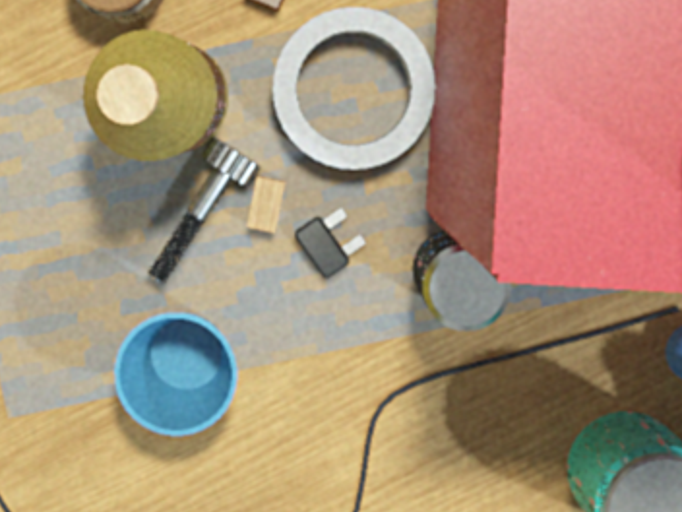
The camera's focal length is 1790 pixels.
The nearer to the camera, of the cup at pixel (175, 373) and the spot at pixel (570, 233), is the spot at pixel (570, 233).
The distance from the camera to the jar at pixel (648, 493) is 109.2 centimetres.
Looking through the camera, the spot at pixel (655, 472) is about 109.1 centimetres away.
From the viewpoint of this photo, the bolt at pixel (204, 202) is 119.1 centimetres away.
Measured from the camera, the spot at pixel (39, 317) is 122.3 centimetres away.
